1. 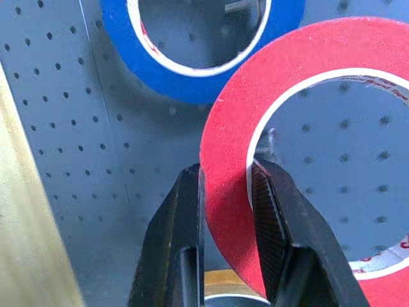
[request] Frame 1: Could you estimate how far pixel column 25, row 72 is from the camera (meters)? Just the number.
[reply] 0.233
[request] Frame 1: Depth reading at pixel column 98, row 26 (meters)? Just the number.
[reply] 0.201
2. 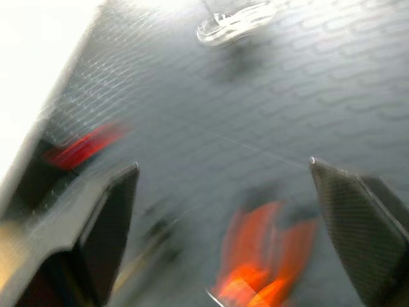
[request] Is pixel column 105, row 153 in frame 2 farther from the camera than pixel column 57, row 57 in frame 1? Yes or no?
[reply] yes
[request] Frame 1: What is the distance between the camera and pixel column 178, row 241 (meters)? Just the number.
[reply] 0.060
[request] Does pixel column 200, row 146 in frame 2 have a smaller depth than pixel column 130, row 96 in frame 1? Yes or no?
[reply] no
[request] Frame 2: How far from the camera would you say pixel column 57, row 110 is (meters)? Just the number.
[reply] 0.442
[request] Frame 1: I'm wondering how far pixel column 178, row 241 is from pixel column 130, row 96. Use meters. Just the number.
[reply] 0.176
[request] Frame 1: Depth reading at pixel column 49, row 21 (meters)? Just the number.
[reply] 0.212
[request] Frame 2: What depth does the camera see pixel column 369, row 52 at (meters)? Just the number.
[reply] 0.218
